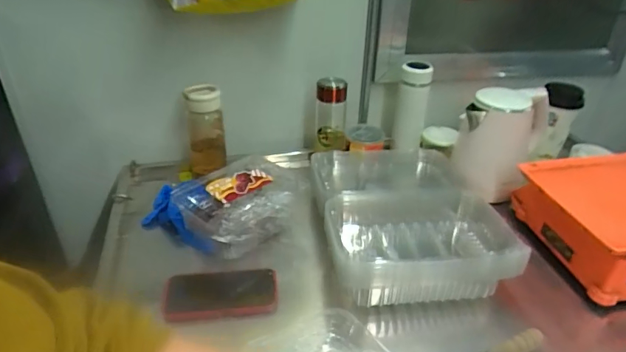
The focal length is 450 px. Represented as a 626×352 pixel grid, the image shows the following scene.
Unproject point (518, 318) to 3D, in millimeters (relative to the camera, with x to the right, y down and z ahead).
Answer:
(312, 216, 682)

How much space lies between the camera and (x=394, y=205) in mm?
801

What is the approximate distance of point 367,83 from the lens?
104.4 cm

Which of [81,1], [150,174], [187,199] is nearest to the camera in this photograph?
[187,199]

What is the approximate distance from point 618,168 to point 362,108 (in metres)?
0.523

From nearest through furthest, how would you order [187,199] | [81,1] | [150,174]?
[187,199]
[81,1]
[150,174]

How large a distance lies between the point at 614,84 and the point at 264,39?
0.856 metres

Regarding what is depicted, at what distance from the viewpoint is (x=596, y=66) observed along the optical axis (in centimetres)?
107.2

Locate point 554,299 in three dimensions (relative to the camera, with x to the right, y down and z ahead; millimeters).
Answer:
(377, 192, 701)

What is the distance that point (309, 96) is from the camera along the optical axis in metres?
1.036

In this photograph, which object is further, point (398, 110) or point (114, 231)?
point (398, 110)

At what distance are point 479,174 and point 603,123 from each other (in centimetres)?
53.4

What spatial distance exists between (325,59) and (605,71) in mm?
680

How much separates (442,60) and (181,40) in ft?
1.892

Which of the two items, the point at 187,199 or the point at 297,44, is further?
the point at 297,44

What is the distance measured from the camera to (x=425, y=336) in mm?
698

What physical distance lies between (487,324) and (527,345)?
3.78 inches

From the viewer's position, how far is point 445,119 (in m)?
1.122

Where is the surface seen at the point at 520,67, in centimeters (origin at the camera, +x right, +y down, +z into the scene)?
(49.8, -25.9, 107.6)

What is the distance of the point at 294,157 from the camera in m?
1.038

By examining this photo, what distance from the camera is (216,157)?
3.063 ft

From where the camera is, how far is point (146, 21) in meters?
0.874

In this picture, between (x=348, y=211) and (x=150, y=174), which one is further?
(x=150, y=174)
